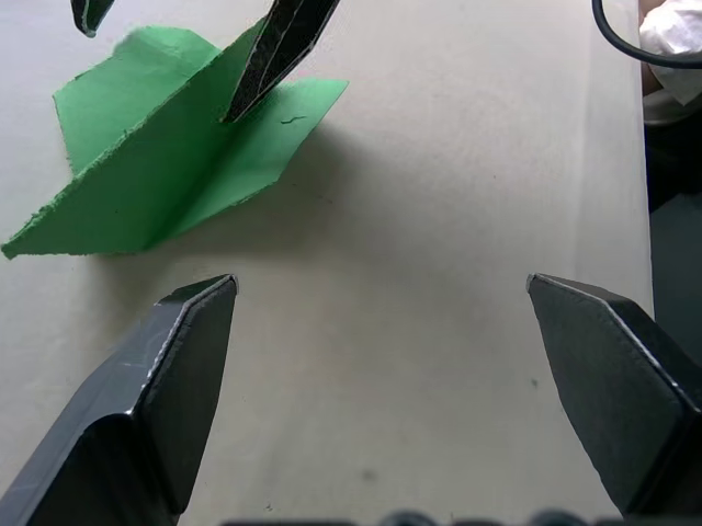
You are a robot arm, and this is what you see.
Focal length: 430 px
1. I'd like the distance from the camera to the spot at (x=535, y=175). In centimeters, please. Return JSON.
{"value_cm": 24.9}
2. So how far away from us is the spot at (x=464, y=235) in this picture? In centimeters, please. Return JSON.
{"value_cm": 20.5}
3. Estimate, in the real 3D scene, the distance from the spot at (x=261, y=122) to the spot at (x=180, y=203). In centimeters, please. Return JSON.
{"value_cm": 5.2}
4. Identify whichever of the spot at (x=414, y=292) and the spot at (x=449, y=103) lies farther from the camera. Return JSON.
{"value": "spot at (x=449, y=103)"}
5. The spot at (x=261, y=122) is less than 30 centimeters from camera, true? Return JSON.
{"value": true}
